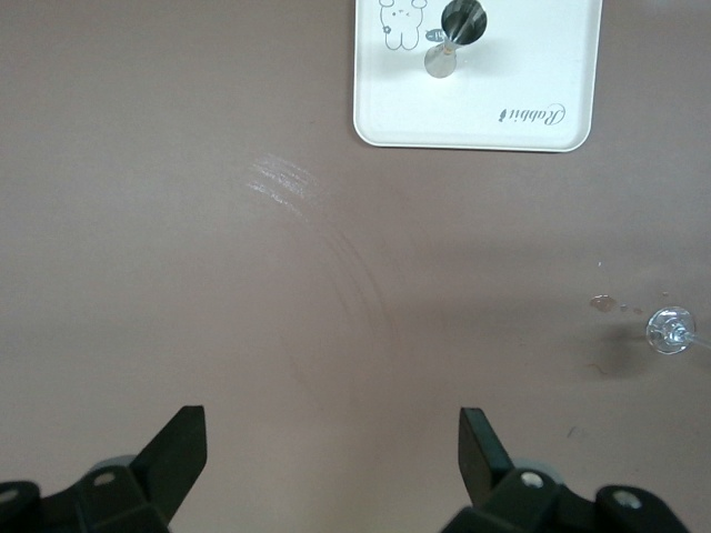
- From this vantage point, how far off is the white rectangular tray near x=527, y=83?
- Its depth is about 552 mm.
